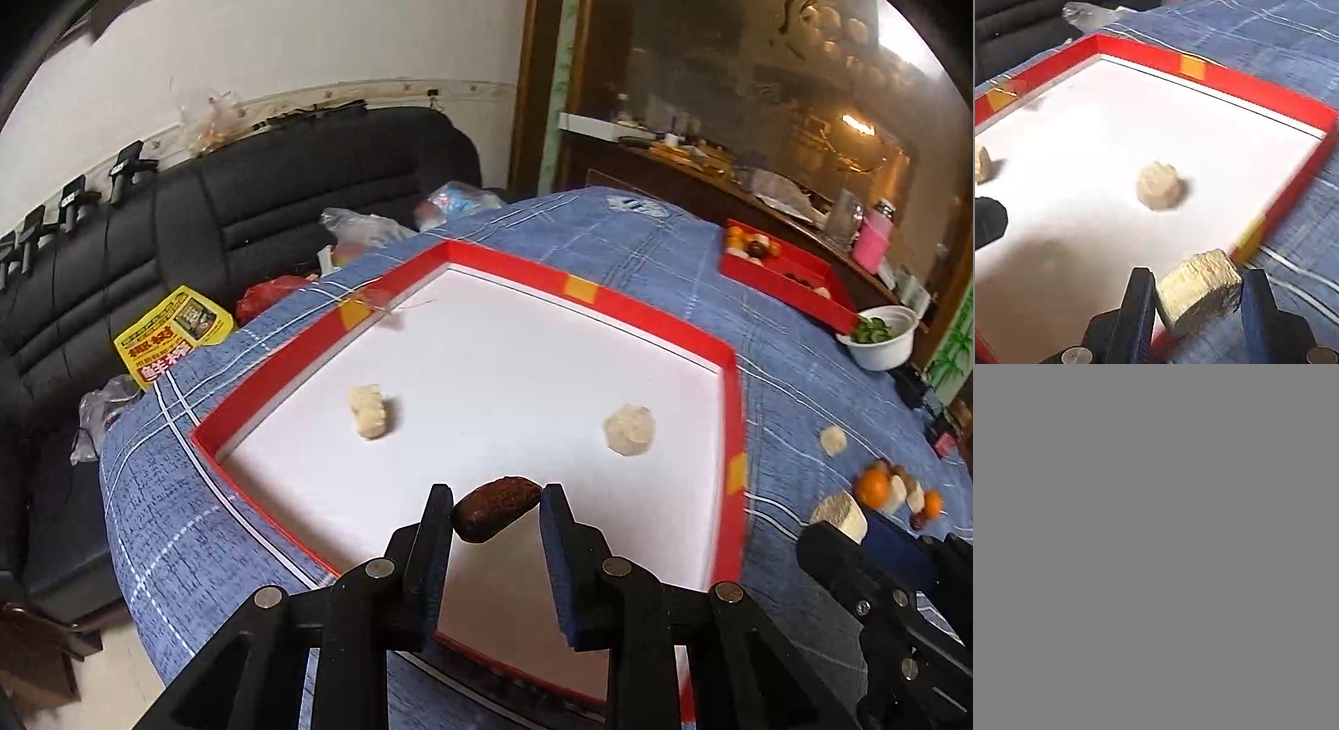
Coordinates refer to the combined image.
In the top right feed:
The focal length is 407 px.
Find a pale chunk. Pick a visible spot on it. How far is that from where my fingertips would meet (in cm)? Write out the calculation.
Where the fingertips would meet: at (1198, 297), depth ≈ 12.9 cm
Pale chunk: at (1200, 291), depth ≈ 10.6 cm
Ahead = object depth - fingertip depth = 10.6 - 12.9 = -2.3 cm
Right of the fingertips ≈ 0.0 cm
Down from the fingertips ≈ -0.8 cm
Distance = √(ahead² + right² + down²) = √((-2.3)² + 0.0² + (-0.8)²) = 2.4 cm
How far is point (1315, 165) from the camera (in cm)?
25.9
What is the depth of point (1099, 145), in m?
0.297
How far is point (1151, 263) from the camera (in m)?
0.220
